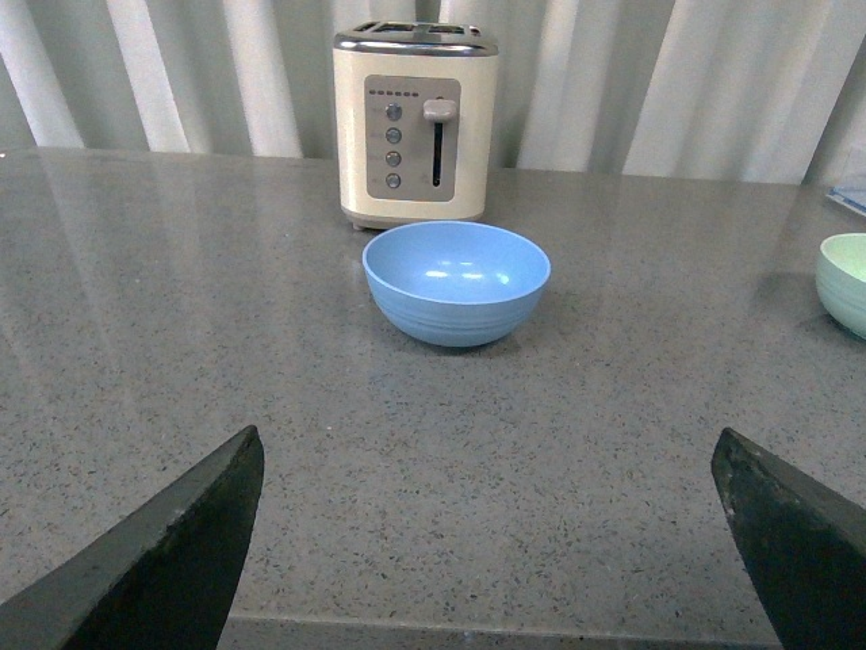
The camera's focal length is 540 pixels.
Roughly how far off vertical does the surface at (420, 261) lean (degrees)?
Around 20 deg.

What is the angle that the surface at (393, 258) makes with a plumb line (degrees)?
Around 21 deg.

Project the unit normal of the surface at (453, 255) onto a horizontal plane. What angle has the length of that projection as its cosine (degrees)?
Around 18 deg.

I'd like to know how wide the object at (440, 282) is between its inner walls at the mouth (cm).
Around 12.9 centimetres.

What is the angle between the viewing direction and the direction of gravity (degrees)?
Around 59 deg.

